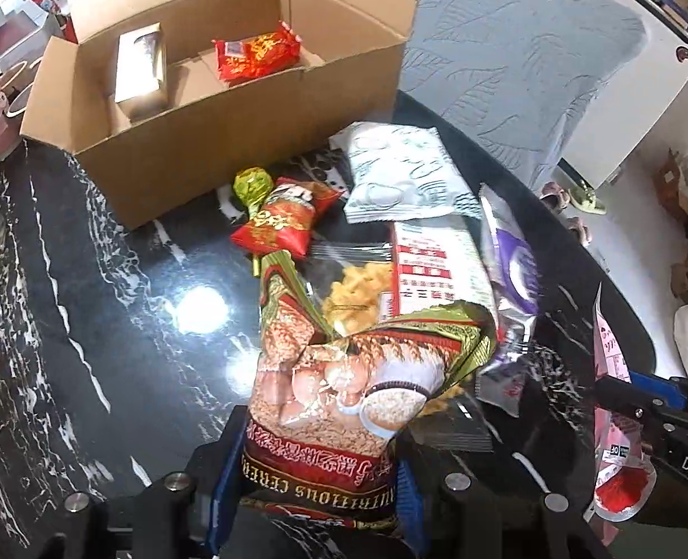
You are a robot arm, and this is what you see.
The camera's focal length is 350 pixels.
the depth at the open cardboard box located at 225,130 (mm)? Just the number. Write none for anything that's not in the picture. 194
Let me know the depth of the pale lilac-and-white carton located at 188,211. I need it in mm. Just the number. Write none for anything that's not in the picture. none
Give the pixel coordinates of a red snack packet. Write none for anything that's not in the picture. 259,51
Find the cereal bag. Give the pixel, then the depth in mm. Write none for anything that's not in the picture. 343,390, 76 mm
